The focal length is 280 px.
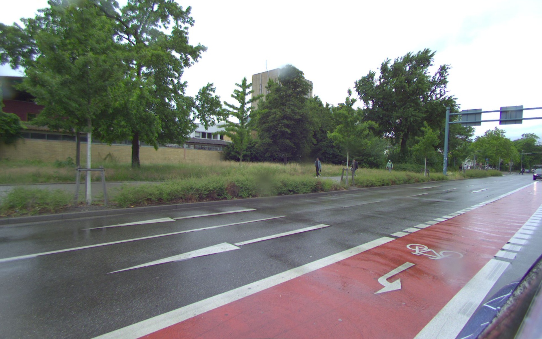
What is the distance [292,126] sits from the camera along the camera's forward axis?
2964 cm

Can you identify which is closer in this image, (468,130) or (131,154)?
(131,154)

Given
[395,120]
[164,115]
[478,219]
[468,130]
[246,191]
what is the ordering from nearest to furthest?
[478,219], [246,191], [164,115], [395,120], [468,130]

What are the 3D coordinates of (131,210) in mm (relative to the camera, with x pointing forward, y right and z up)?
(8208, -3983, -1232)

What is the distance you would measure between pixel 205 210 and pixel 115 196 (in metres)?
2.68

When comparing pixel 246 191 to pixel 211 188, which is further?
pixel 246 191

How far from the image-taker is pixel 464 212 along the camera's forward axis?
9284 mm

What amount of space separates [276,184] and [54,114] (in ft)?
37.3

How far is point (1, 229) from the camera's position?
5.89 m

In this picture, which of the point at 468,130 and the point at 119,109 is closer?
the point at 119,109

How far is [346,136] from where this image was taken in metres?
18.0

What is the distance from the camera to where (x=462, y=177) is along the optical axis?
3285 cm

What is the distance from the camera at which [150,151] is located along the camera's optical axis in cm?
2920

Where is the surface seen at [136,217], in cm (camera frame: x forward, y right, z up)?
(758, -353, -133)

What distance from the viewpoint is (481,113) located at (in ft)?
97.2

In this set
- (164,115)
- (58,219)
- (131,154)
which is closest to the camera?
(58,219)

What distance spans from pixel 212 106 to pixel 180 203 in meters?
13.8

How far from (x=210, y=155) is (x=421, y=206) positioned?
27.5 meters

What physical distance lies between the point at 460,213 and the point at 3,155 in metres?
28.6

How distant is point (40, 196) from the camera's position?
24.8 ft

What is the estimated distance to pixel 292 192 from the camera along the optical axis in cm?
1329

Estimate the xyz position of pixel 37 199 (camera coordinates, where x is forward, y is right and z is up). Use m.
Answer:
(7.45, -6.10, -0.85)

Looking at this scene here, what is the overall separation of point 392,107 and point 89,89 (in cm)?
4296
